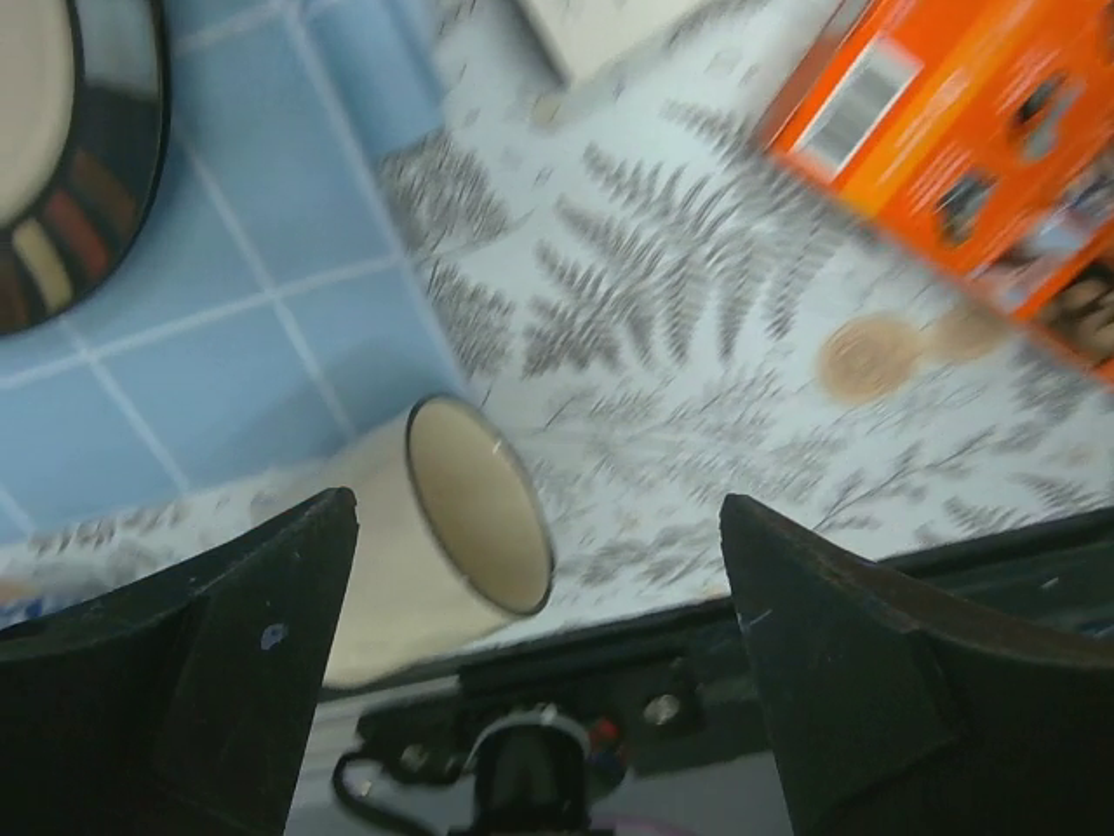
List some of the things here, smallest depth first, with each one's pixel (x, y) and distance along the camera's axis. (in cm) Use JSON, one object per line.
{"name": "black rimmed plate", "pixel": [84, 89], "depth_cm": 20.2}
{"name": "orange cardboard box", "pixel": [979, 134], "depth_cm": 20.5}
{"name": "white cup", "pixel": [429, 422], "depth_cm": 24.6}

